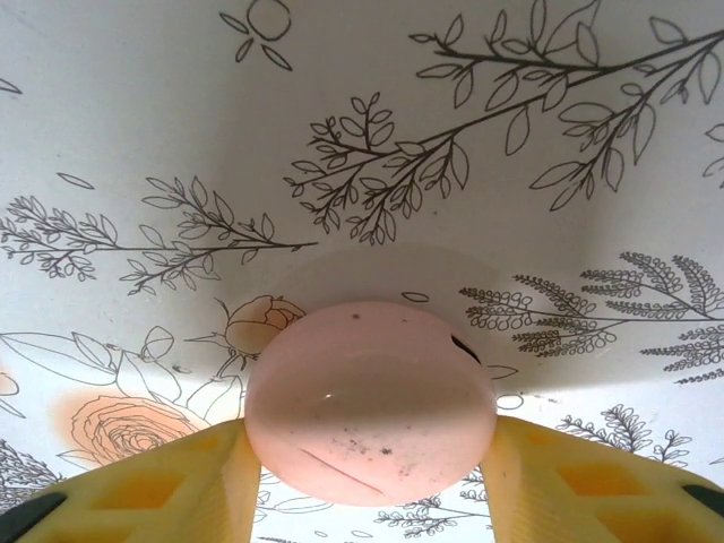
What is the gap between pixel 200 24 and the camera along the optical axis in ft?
0.200

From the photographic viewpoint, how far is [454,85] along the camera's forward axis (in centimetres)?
6.4

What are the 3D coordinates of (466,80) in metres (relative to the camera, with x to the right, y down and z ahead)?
(0.015, -0.028, 0.064)

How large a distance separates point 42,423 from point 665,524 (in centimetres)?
13.7

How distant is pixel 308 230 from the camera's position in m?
0.079

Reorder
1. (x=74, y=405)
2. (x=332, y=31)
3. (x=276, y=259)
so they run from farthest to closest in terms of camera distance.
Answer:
(x=74, y=405) > (x=276, y=259) > (x=332, y=31)

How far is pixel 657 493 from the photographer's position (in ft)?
0.199

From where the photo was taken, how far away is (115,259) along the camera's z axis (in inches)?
3.32

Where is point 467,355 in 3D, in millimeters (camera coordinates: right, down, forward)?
(19, 15, 81)

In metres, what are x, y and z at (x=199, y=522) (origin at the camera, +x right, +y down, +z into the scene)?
(-0.024, 0.036, 0.062)

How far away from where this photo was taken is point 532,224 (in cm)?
7.6

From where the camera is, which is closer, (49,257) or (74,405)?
(49,257)

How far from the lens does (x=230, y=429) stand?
85mm

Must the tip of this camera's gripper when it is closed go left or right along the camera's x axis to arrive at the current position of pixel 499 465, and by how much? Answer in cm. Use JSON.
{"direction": "right", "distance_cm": 2.4}

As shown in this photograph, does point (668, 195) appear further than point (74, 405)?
No

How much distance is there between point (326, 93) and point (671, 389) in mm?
96

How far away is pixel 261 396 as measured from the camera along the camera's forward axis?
81mm

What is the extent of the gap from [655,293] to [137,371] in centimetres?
11.1

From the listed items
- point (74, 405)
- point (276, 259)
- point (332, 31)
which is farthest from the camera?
point (74, 405)

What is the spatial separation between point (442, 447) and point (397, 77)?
0.207ft

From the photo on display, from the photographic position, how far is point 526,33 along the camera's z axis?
0.196ft

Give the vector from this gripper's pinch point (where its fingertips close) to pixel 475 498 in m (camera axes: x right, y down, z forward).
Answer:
(0.030, 0.030, 0.033)

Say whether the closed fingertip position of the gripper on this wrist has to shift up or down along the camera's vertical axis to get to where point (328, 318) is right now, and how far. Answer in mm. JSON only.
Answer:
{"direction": "up", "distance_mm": 27}

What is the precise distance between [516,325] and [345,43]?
61 millimetres

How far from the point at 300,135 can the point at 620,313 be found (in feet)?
0.228

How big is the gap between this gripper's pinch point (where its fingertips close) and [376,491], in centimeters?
1.0

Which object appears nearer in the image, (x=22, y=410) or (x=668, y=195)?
(x=668, y=195)
